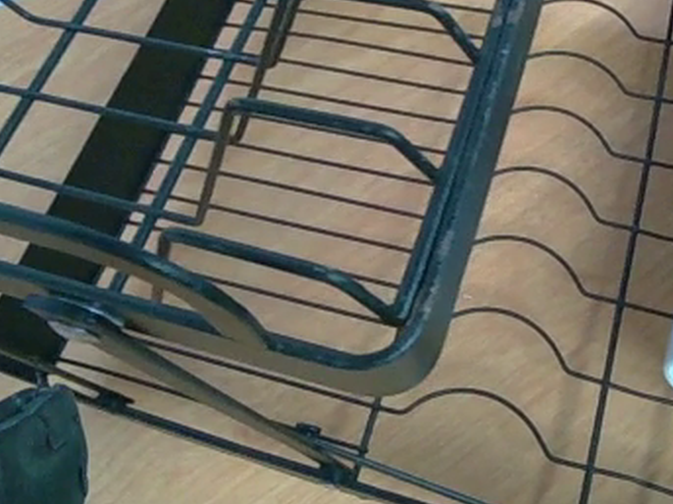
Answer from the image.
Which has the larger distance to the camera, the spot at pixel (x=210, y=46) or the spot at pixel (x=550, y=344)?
The spot at pixel (x=210, y=46).
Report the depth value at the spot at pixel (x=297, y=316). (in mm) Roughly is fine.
375 millimeters.
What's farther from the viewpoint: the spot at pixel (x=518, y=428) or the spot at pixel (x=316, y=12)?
The spot at pixel (x=316, y=12).
